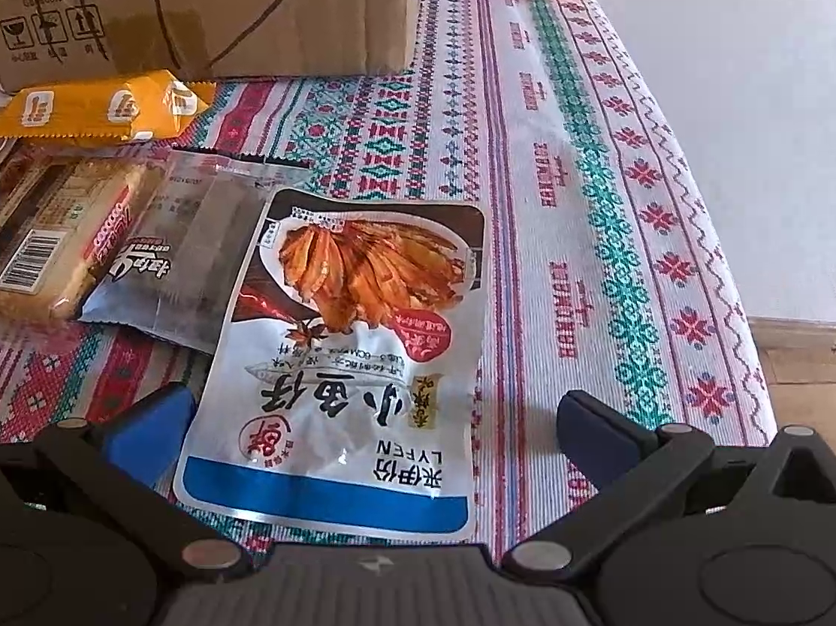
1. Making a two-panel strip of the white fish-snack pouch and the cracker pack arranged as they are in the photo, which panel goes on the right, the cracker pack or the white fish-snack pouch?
the white fish-snack pouch
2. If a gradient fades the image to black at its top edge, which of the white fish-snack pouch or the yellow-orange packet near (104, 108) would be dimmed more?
the yellow-orange packet
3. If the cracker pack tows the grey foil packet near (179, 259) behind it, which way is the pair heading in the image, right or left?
left
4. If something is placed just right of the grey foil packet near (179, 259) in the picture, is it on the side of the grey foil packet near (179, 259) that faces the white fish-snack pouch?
yes
